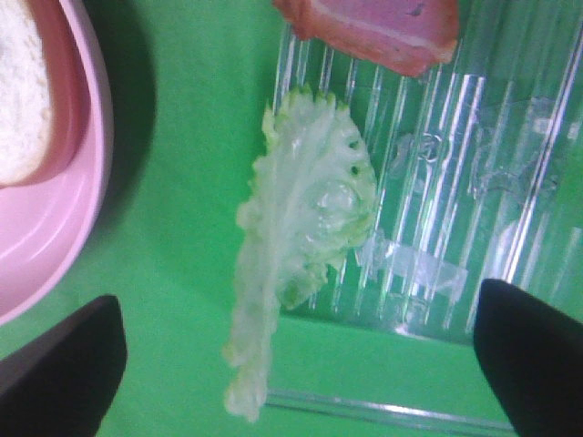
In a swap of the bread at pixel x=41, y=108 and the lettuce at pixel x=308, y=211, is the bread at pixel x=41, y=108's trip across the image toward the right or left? right
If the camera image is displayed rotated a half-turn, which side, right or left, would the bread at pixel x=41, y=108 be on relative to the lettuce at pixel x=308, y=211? right
